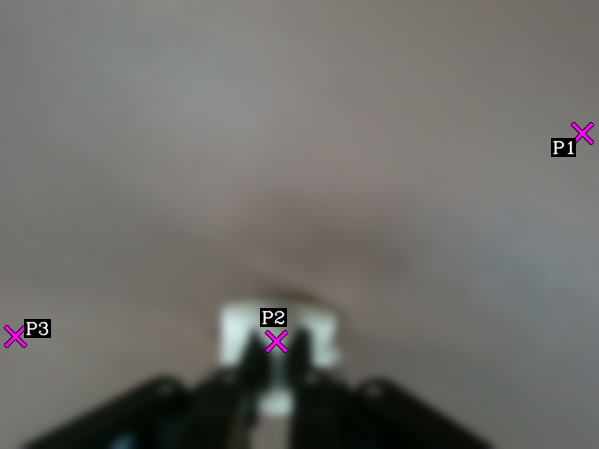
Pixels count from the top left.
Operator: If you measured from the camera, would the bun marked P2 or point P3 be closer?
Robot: It's the bun marked P2.
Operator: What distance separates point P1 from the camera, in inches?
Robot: Around 6.2 inches.
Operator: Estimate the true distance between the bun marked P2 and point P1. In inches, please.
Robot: About 6.3 inches, straight-line.
